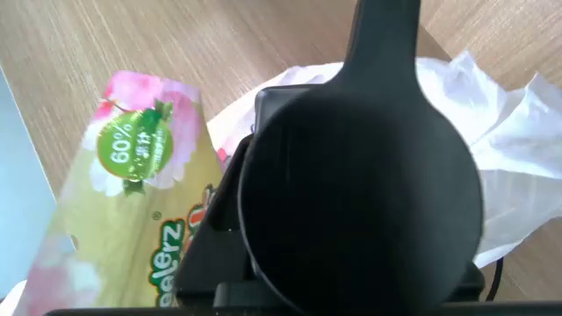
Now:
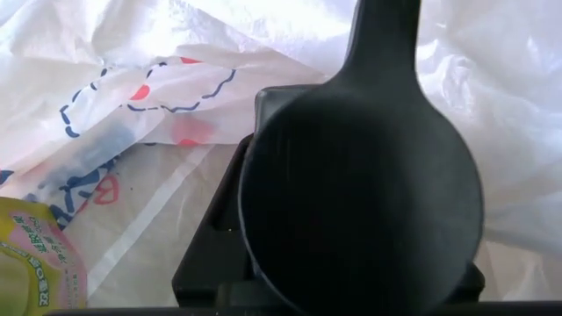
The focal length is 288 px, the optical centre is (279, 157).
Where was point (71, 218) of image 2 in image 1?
hidden
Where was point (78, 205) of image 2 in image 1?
hidden
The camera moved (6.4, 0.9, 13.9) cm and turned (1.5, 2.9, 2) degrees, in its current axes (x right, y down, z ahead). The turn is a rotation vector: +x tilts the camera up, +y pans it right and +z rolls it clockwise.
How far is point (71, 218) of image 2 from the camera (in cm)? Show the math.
Same point in image 1: hidden, so can't triangulate
Depth ≈ 15.9 cm
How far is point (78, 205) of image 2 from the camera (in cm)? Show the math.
Same point in image 1: hidden, so can't triangulate
Depth ≈ 16.0 cm
